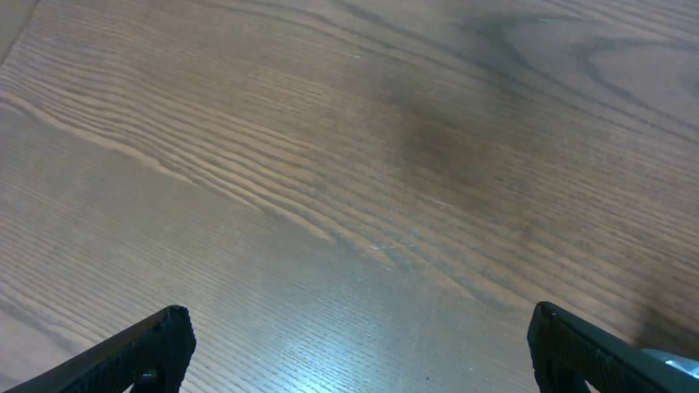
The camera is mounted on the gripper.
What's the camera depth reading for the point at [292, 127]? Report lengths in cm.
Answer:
35.7
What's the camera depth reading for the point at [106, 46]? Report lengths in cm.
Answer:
40.5
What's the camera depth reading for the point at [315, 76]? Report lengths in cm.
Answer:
36.5
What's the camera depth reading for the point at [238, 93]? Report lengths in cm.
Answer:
37.2
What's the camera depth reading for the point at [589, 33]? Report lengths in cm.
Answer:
33.7
